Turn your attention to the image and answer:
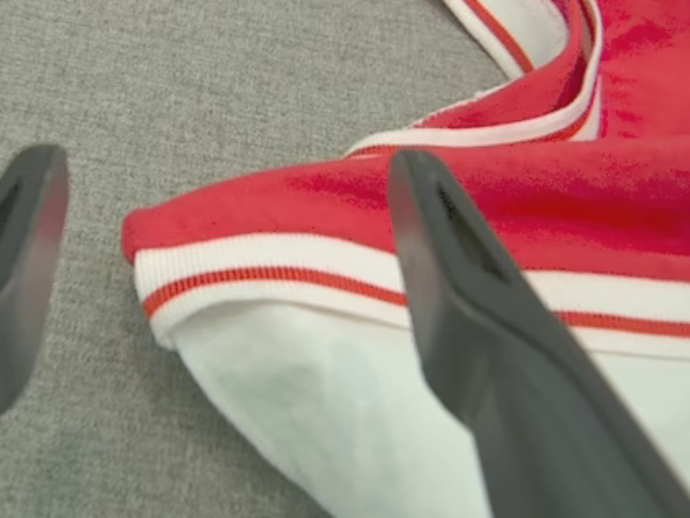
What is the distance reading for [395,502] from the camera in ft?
0.466

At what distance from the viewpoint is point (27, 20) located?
20.0 centimetres

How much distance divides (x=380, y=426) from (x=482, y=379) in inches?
2.51

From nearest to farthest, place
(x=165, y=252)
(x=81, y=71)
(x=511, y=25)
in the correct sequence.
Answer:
1. (x=165, y=252)
2. (x=81, y=71)
3. (x=511, y=25)

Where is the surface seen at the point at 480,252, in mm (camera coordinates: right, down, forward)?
(14, -1, 92)

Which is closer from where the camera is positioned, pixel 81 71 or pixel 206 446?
pixel 206 446

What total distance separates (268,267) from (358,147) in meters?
0.067

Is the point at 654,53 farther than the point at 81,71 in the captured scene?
Yes

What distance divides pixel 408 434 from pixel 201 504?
4.3cm

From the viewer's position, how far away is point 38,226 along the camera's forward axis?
0.087m

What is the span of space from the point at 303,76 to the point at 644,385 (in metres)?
0.111

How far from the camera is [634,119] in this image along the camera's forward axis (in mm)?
238

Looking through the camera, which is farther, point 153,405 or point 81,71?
point 81,71

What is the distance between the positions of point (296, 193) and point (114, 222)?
0.045 m

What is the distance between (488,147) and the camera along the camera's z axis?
7.36 inches

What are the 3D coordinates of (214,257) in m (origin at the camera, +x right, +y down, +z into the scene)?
(-0.024, -0.001, 0.148)

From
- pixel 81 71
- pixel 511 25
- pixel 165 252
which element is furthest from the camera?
pixel 511 25

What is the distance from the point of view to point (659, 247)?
196mm

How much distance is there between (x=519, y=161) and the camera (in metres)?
0.183

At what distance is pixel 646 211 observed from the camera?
0.625 ft

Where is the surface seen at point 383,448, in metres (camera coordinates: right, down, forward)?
(0.006, 0.031, 0.144)

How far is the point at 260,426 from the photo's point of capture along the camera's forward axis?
0.149 meters

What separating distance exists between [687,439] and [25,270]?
0.124 metres
